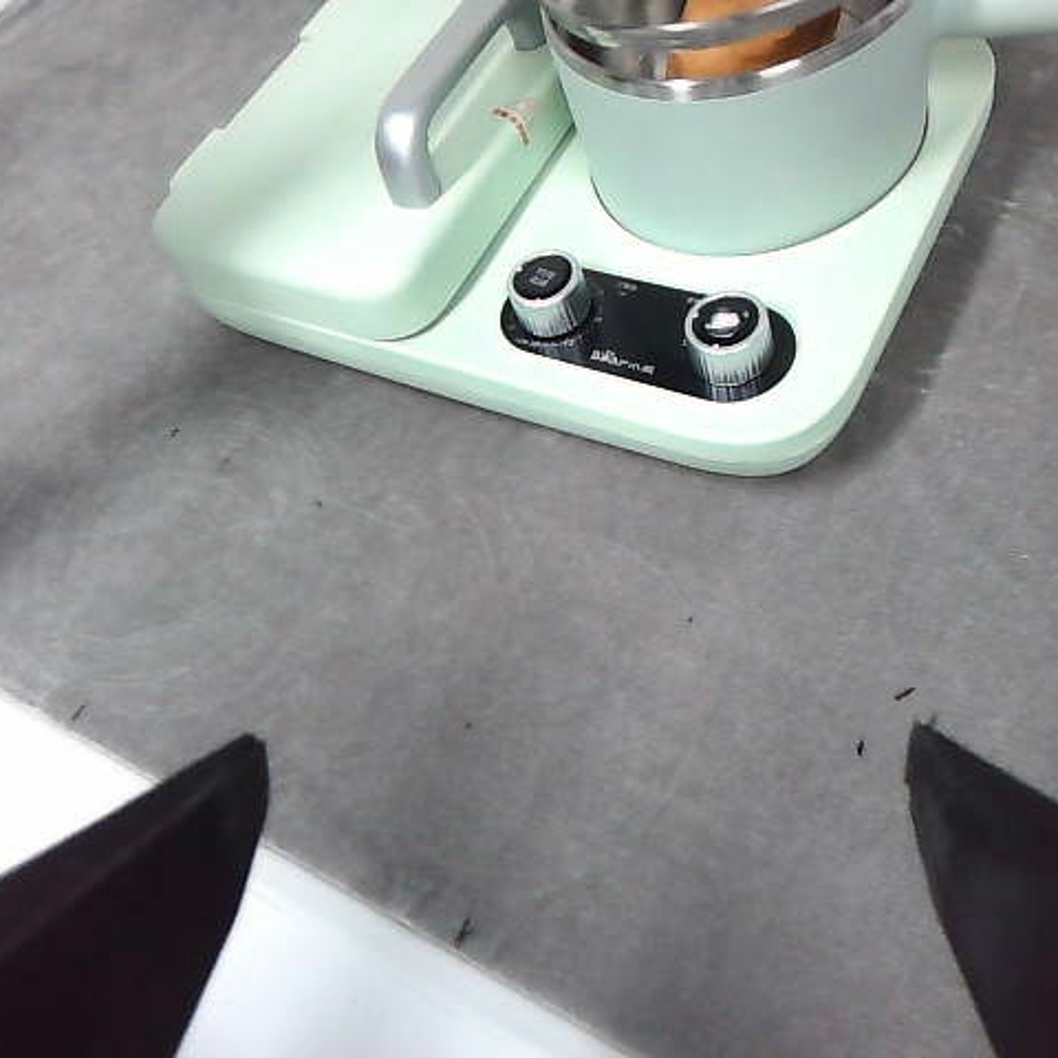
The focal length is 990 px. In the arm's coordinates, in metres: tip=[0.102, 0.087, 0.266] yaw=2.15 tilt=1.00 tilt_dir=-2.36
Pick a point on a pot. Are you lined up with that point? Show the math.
Pot: pixel (746, 155)
Where the gripper would land, going straight down: (809, 1044)
Gap right in the picture ≈ 0.022 m, after correcting for the viewing angle (in raw pixels, the point is left of the landing spot)
Gap up in the picture ≈ 0.291 m
Picture right, in the arm's axes = (cos(yaw), sin(yaw)) = (cos(2.15), sin(2.15)) = (-0.547, 0.837)
Picture up, in the arm's axes = (-sin(yaw), cos(yaw)) = (-0.837, -0.547)
Move = gap right * picture right + gap up * picture up = 0.022 * (-0.547, 0.837) + 0.291 * (-0.837, -0.547) = (-0.256, -0.141) m
Goal = tip + move = (0.102, 0.087) + (-0.256, -0.141) = (-0.154, -0.054) m
Length of the move = sqrt((-0.256)^2 + (-0.141)^2) = 0.292 m
Lined up (within 0.02 m)? 0.292 >= 0.02, so no
